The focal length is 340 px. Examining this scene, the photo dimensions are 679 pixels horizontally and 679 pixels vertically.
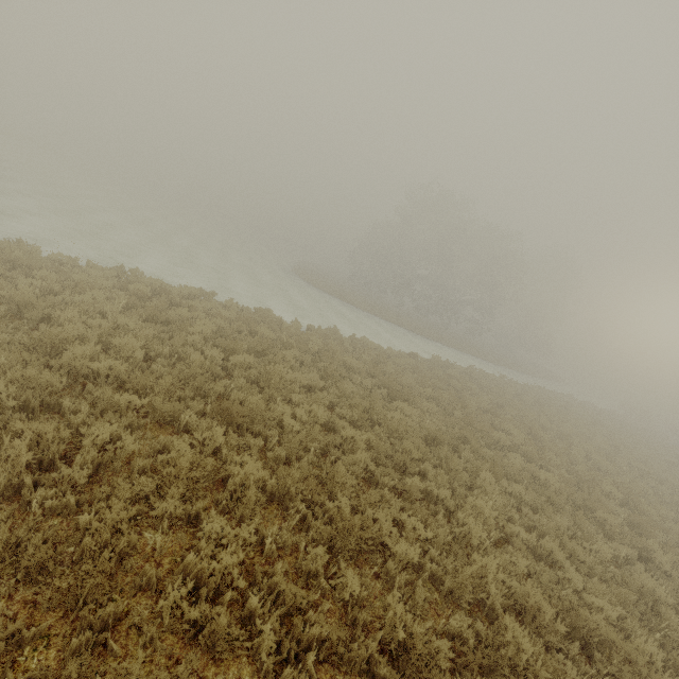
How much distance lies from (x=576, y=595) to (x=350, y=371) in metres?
8.52

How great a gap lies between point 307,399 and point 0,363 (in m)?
5.80

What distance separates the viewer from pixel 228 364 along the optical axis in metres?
8.88

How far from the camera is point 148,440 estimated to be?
562 cm

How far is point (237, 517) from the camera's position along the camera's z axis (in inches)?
186

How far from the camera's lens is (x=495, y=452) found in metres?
10.6

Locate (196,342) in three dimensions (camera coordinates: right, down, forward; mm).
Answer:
(-3848, 72, 9156)

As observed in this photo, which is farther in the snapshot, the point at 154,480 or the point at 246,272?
the point at 246,272

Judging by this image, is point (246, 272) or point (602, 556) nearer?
point (602, 556)

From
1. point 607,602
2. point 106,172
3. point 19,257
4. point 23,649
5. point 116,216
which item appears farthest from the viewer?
point 106,172

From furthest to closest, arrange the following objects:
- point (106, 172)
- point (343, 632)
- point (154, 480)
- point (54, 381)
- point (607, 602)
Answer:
point (106, 172) → point (607, 602) → point (54, 381) → point (154, 480) → point (343, 632)

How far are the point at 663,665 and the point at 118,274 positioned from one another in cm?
1648

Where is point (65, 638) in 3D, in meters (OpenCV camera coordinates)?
(-2.47, 2.69, 3.06)

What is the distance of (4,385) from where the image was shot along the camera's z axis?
196 inches

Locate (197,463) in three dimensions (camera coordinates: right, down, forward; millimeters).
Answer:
(-2117, 1847, 5074)

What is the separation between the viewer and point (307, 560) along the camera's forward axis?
4418mm

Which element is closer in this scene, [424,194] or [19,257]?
[19,257]
